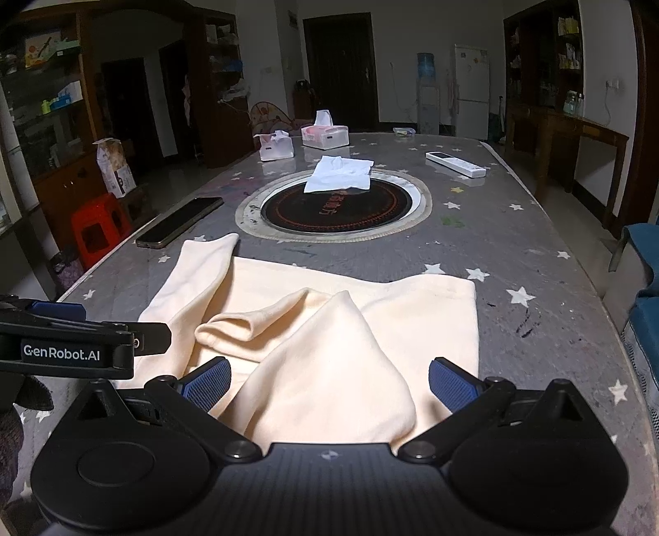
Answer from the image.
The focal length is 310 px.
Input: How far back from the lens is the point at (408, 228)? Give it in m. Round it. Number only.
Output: 0.38
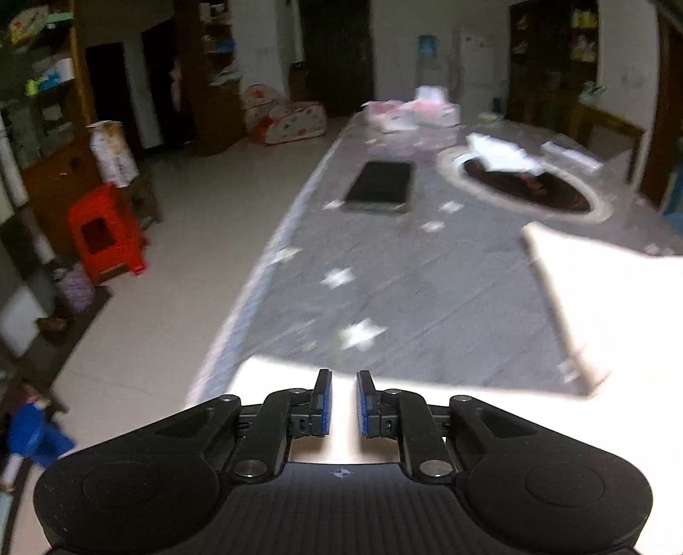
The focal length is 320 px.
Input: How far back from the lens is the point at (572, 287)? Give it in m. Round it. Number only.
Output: 0.22
